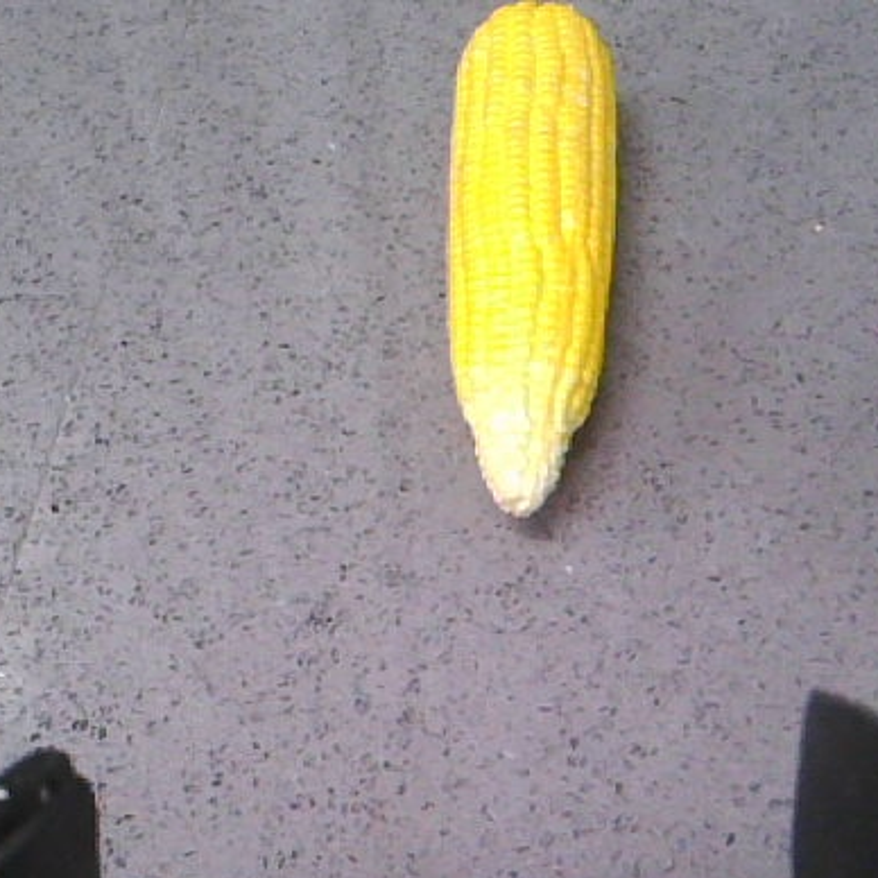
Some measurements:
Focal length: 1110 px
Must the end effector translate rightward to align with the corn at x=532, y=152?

yes

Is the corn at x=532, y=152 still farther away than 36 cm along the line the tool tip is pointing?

no

